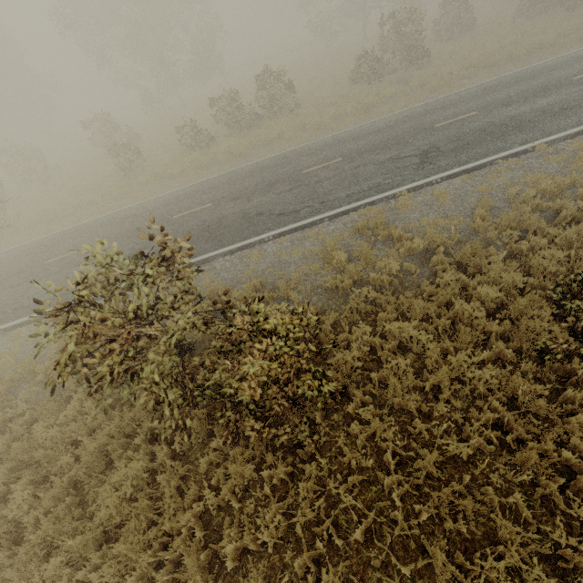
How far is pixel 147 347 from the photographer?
4809mm

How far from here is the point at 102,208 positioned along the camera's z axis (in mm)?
16531

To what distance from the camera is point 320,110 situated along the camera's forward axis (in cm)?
1741

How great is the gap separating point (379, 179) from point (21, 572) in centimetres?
1253

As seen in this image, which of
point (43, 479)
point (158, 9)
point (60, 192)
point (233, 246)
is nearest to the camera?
point (43, 479)

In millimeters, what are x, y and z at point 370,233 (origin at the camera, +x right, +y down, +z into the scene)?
(2281, -1674, 8438)

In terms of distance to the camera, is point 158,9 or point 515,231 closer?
point 515,231

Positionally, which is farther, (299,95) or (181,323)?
(299,95)

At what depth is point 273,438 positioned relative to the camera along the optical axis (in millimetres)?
5422

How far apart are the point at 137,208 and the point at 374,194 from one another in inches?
458

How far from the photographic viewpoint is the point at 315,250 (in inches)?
341

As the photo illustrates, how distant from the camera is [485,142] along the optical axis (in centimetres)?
1029

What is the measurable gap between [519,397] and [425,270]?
11.2ft

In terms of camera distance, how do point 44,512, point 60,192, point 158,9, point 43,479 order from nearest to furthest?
point 44,512
point 43,479
point 60,192
point 158,9

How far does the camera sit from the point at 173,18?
29969mm

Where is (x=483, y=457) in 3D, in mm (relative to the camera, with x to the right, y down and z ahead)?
(2886, 2502, 4387)

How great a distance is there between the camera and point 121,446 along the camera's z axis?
595 centimetres

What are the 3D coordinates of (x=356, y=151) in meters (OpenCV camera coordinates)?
(2.77, -5.95, 12.40)

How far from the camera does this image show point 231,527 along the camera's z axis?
437 centimetres

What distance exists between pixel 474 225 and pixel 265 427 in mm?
7074

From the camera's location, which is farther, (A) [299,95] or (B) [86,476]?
(A) [299,95]
